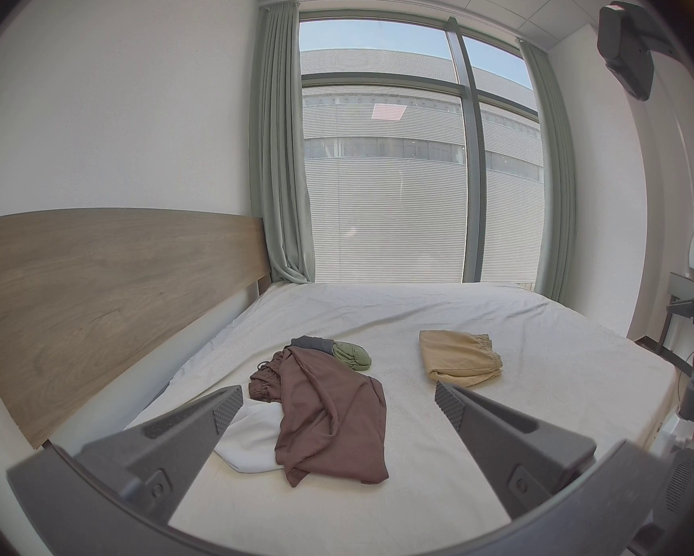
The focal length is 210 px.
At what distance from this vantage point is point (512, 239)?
1.49 metres

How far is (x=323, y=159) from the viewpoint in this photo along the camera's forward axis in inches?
56.37

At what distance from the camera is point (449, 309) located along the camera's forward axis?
3.297ft

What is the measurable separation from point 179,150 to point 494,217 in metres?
2.04

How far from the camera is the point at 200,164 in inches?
28.30

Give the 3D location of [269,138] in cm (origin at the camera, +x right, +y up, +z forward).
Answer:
(-50.4, 94.1, 117.3)

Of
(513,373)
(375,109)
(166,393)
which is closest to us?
(166,393)

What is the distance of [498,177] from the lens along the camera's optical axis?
1383mm

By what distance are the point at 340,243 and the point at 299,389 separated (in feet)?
4.19

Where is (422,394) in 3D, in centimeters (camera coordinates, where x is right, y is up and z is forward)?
(19.6, -29.3, 46.5)

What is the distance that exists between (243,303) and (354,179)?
1172 mm

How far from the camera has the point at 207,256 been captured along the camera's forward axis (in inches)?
28.63

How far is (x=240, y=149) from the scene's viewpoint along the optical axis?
108.2 centimetres

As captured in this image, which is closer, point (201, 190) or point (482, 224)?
point (201, 190)

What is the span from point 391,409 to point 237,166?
55.28 inches

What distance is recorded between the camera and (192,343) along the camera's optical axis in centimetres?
64.3

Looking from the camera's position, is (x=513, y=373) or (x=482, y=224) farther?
(x=482, y=224)

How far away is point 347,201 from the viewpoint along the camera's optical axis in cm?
151.0

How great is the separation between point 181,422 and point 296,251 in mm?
1412

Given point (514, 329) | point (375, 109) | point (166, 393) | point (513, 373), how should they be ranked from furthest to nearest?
1. point (375, 109)
2. point (514, 329)
3. point (513, 373)
4. point (166, 393)

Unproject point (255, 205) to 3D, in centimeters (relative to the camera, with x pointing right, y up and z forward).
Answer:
(-60.6, 48.9, 127.0)

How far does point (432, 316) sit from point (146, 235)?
1119mm

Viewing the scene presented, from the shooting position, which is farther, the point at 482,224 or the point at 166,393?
the point at 482,224
